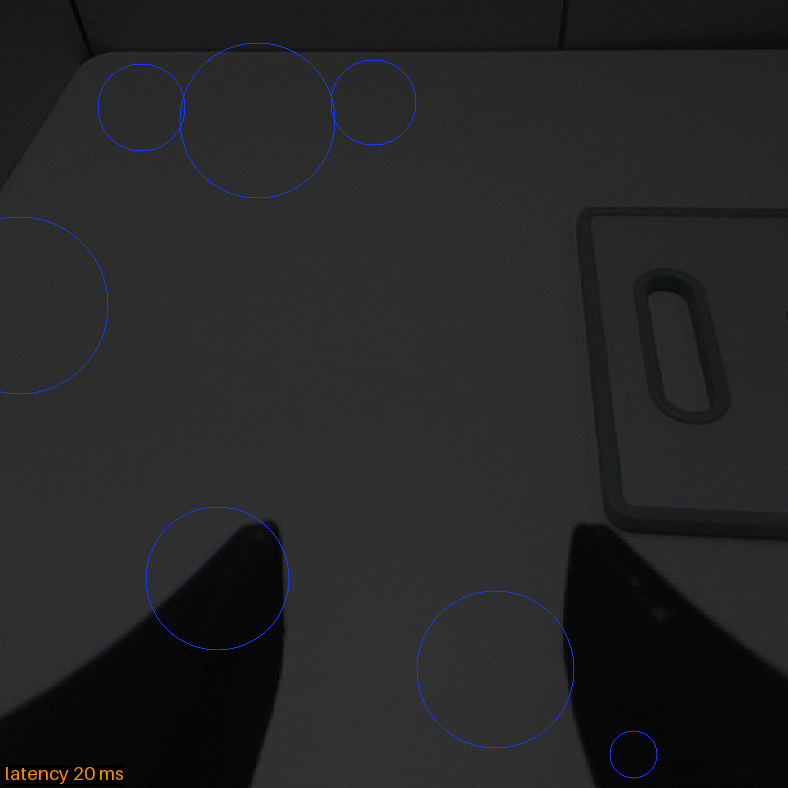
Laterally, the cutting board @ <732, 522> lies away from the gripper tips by 14.5 centimetres to the right.
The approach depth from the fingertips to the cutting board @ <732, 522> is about 22.2 centimetres.
